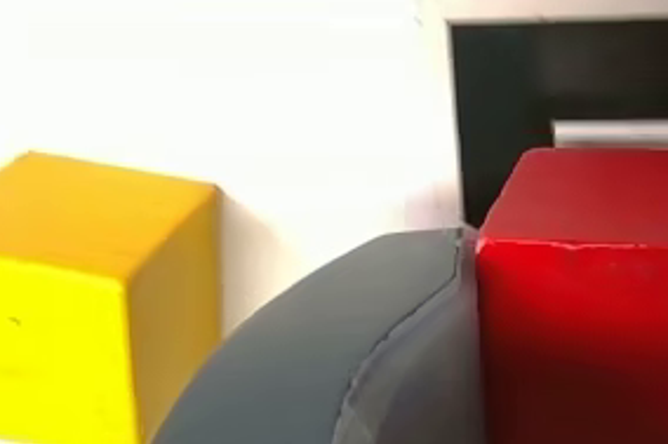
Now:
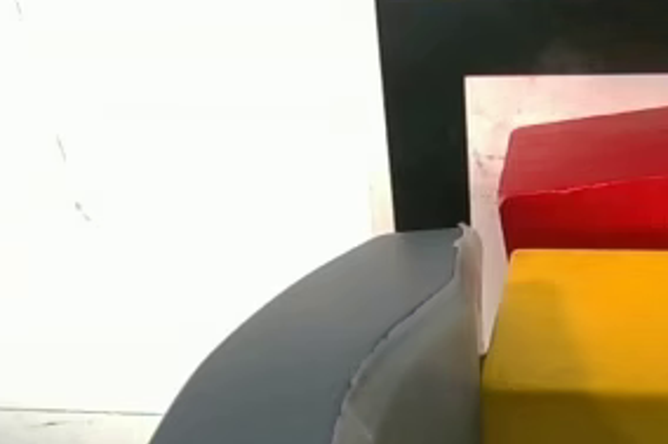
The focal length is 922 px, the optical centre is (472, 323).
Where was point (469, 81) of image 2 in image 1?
[558, 127]
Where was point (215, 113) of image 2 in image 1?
[260, 165]
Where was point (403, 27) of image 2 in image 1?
[481, 64]
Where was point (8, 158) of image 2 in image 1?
hidden
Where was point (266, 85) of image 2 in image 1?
[320, 133]
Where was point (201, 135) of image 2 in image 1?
[244, 189]
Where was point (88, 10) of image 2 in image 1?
[112, 47]
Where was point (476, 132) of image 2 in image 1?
hidden
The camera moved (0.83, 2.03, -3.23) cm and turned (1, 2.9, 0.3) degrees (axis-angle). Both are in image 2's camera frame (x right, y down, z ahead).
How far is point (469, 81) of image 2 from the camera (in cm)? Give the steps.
Match in image 1: (558, 127)
Lens distortion: small
Without the rotation = (558, 127) rotated by (-1, -2.9, -0.3) degrees = (510, 144)
Shift in y = 144 - 81 = 63 px
Pixels from centre = 144 - 323 = -179 px
Depth = (focal length * move down - pixels from centre * move ahead) / shift = (922 * 2.03 - (-179) * (-3.23)) / 63 = (1871.66 - 578.17) / 63 = 1293.49 / 63 = 20.5 cm
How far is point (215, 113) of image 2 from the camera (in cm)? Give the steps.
Match in image 1: (260, 165)
Lens distortion: small
Without the rotation = (260, 165) rotated by (-1, -2.9, -0.3) degrees = (210, 181)
Shift in y = 181 - 113 = 68 px
Pixels from centre = 181 - 323 = -142 px
Depth = (focal length * move down - pixels from centre * move ahead) / shift = (922 * 2.03 - (-142) * (-3.23)) / 68 = (1871.66 - 458.66) / 68 = 1413 / 68 = 20.8 cm
